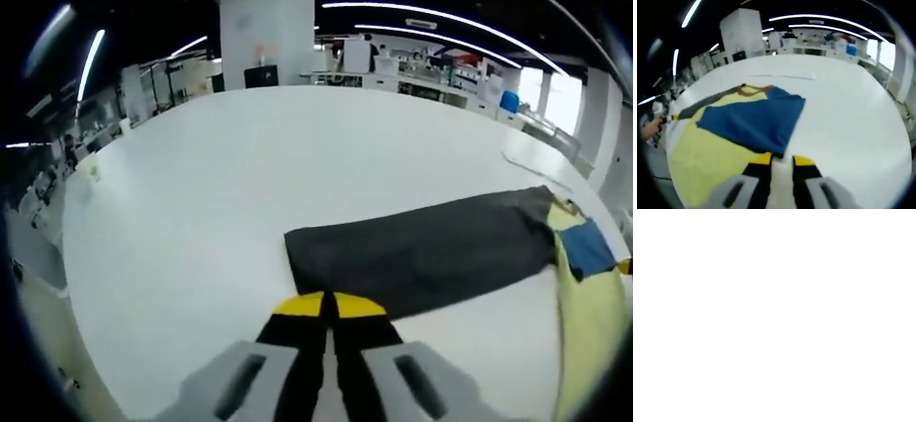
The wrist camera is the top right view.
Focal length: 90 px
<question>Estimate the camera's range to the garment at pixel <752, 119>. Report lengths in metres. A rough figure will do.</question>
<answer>approximately 0.18 metres</answer>
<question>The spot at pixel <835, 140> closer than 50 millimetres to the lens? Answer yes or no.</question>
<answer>no</answer>
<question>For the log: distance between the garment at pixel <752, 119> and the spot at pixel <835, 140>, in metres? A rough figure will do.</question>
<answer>approximately 0.17 metres</answer>
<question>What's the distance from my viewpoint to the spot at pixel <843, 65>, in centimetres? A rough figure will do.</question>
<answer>approximately 45 centimetres</answer>
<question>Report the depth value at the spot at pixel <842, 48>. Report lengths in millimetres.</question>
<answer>approximately 1345 millimetres</answer>
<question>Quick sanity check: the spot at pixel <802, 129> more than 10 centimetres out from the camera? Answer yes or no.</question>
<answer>yes</answer>
